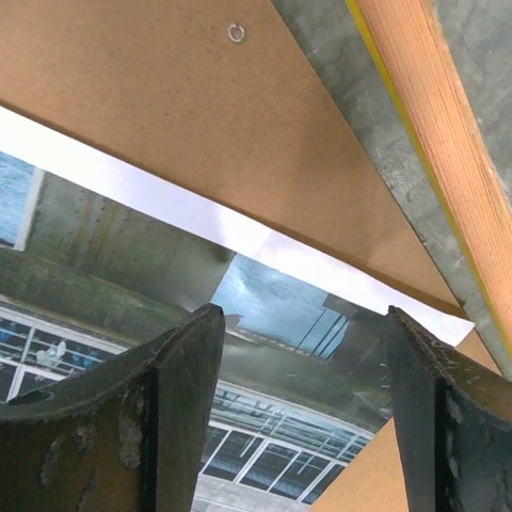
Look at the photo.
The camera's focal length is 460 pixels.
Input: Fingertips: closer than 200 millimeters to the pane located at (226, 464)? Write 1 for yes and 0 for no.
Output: 1
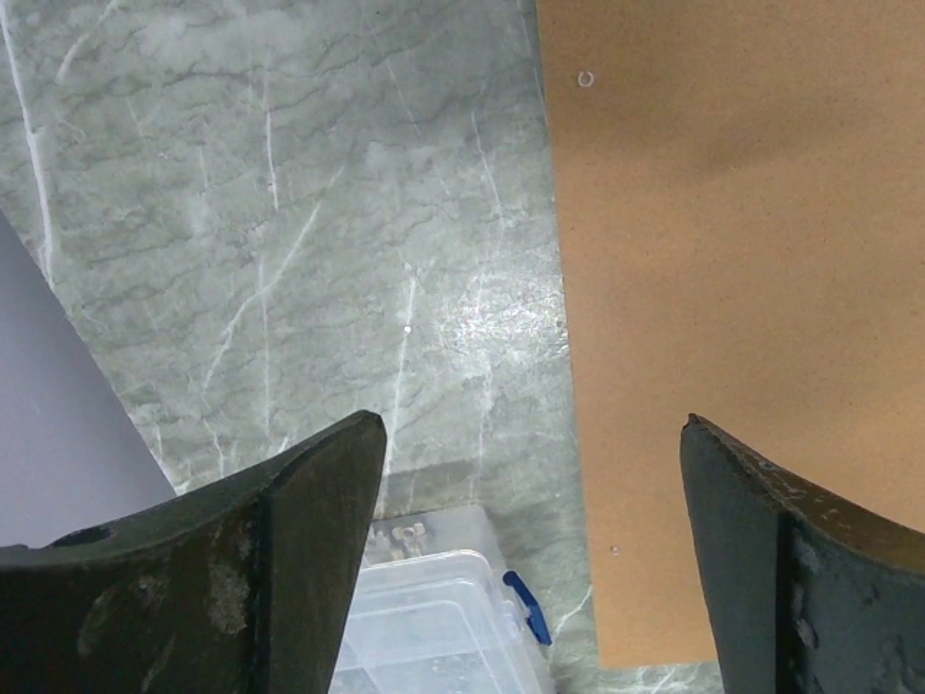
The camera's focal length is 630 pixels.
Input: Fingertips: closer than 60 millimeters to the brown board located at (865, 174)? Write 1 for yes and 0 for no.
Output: 0
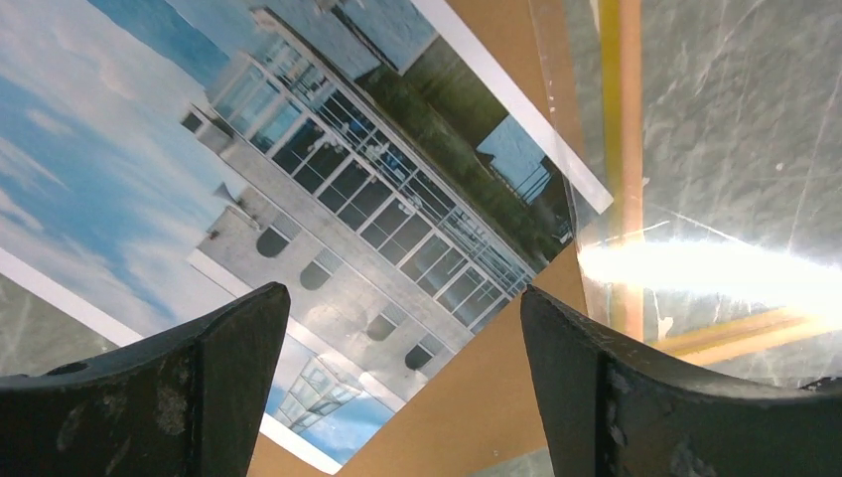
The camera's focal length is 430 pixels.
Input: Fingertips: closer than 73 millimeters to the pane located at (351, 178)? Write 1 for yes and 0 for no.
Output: 0
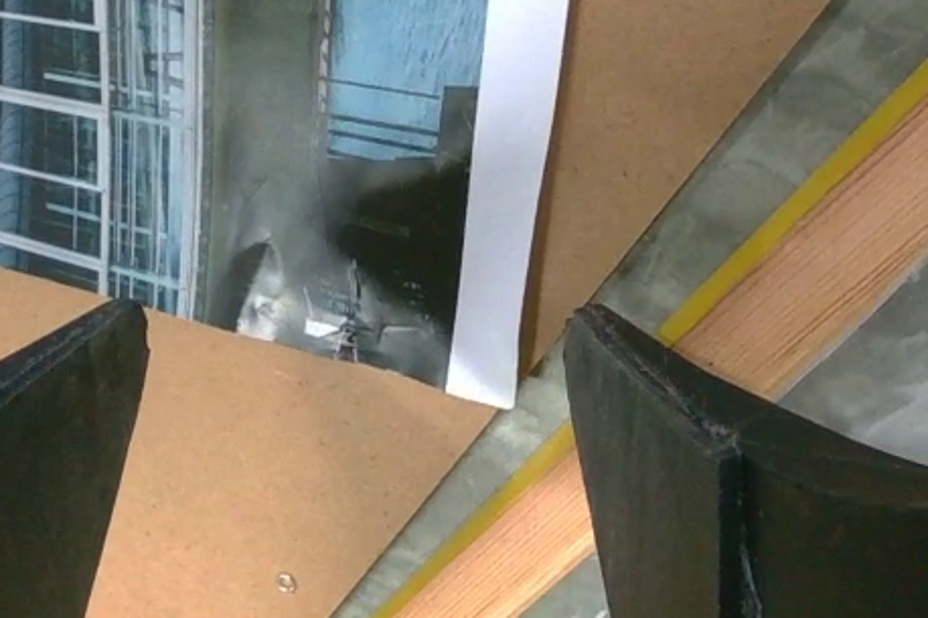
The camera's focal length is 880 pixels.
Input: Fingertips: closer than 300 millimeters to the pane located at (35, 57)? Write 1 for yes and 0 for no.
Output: 1
